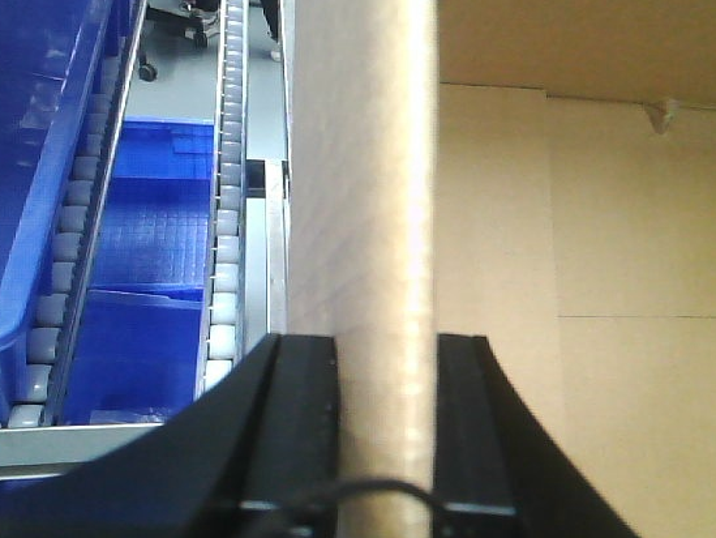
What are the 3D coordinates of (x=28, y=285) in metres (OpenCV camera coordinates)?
(-0.213, 0.010, 0.421)

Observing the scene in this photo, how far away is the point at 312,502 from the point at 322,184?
62mm

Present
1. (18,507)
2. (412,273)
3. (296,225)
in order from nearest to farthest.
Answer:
1. (18,507)
2. (412,273)
3. (296,225)

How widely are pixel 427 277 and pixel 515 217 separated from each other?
0.267 meters

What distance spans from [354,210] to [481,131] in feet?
0.852

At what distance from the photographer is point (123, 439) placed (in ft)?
1.615

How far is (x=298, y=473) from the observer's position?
82 mm

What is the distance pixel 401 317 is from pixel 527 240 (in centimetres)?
26.8

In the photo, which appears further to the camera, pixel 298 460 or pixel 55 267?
pixel 55 267

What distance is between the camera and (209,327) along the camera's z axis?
60.1 cm

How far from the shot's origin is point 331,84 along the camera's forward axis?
12.0 centimetres

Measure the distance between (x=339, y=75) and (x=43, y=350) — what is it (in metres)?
0.507

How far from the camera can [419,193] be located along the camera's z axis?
0.276 feet

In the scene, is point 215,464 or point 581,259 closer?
point 215,464

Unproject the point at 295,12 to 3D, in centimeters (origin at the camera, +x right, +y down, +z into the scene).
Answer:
(-1.8, -7.4, 18.3)

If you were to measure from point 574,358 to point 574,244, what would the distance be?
0.060m

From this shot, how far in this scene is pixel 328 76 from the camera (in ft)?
0.406

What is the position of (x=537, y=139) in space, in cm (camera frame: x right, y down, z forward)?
(9.8, -7.1, 34.8)

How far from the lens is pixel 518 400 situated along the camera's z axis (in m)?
0.095

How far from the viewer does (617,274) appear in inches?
13.85

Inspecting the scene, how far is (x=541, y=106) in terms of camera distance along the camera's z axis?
35.0 centimetres

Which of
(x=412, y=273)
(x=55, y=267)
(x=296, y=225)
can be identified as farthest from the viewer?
(x=55, y=267)

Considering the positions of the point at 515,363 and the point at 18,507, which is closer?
the point at 18,507
